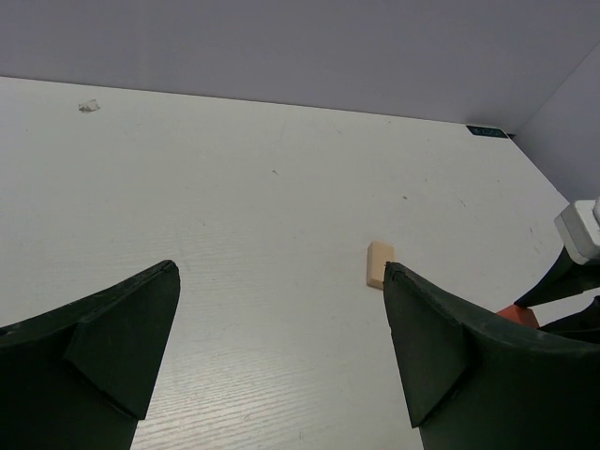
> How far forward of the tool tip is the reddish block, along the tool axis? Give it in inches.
3.6 in
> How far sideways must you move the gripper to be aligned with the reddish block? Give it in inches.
right: 9.7 in
